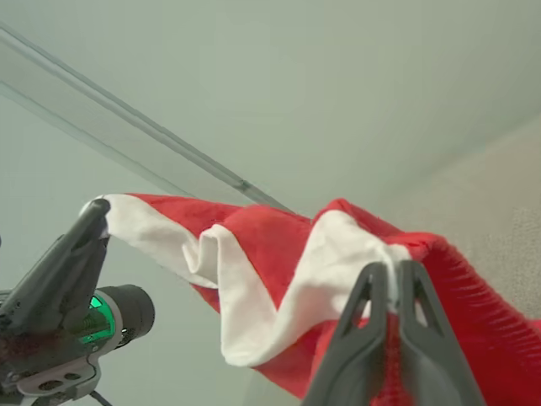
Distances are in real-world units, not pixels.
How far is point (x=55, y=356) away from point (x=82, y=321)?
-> 0.024 m.
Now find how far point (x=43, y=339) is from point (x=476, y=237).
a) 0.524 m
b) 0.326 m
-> b
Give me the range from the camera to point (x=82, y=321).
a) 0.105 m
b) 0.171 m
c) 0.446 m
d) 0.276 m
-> d
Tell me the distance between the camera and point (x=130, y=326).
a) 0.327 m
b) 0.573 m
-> a
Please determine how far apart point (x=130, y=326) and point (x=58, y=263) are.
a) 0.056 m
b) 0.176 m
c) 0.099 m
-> c
